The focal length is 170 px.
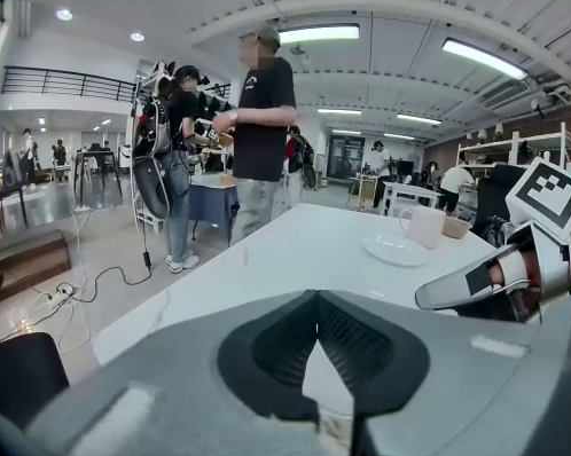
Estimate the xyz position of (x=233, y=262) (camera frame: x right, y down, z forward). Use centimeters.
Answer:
(-8.5, 5.7, 28.3)

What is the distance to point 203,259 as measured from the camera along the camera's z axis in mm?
1612

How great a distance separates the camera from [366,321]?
7.0cm

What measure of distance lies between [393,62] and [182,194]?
11.768 ft

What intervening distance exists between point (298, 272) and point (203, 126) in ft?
8.591

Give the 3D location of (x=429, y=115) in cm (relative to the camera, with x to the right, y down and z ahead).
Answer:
(394.2, -310.2, 318.9)

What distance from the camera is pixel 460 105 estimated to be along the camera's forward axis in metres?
2.062

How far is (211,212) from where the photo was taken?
157.2cm

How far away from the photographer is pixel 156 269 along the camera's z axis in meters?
1.378

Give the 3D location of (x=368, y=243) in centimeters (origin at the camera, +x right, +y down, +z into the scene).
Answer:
(18.8, 3.9, 36.8)

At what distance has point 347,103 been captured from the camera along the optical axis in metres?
4.007

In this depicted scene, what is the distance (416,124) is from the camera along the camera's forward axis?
11.817 ft

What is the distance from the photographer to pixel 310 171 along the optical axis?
3.056m

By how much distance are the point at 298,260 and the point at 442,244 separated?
397 mm

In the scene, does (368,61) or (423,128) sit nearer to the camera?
(368,61)

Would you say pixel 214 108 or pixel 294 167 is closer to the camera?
pixel 214 108

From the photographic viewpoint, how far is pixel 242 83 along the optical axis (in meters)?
3.009

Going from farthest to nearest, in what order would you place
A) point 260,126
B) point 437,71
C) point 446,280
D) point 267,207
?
point 437,71, point 267,207, point 260,126, point 446,280

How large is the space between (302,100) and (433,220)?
5.469 m

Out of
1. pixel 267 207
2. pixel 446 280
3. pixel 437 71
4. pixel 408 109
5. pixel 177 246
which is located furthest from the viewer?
pixel 408 109

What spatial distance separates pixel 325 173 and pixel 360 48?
3.590 meters

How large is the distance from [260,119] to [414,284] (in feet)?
2.617
